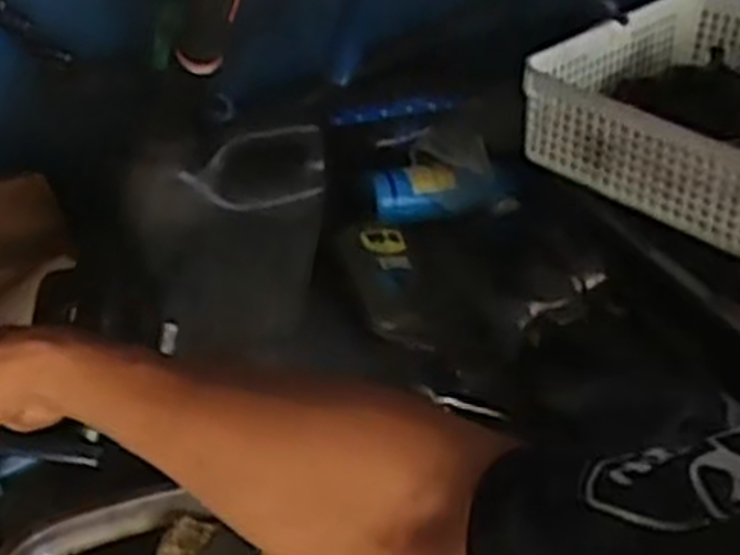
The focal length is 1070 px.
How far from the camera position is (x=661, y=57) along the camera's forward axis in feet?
3.136

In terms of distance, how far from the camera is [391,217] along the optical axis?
889mm

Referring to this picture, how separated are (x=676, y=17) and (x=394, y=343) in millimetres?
400

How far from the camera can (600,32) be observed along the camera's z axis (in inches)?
34.78

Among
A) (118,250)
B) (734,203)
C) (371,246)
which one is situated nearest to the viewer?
(118,250)

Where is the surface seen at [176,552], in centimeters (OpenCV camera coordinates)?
(-11.3, 16.0, 62.5)

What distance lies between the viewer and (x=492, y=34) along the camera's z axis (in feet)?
2.980

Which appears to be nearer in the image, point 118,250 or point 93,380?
point 93,380

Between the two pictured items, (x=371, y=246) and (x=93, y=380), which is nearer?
(x=93, y=380)

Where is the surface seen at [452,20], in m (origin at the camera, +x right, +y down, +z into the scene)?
(0.066, -0.209, 0.871)

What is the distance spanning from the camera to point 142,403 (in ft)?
1.703

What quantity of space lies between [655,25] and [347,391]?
419mm

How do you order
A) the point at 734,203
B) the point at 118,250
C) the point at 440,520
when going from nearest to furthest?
the point at 440,520 → the point at 118,250 → the point at 734,203

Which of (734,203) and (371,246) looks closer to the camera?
(734,203)

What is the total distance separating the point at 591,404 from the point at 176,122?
1.101 feet

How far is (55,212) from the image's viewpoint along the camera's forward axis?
0.720m

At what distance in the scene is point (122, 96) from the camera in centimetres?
71.2

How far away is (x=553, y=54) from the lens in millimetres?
852

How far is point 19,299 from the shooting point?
0.695 m

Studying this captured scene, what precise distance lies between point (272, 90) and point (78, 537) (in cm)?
35.8

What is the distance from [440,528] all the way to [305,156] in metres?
0.308

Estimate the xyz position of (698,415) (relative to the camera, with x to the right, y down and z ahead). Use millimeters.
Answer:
(202, 85, 715)

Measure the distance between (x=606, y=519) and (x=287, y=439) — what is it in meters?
0.163
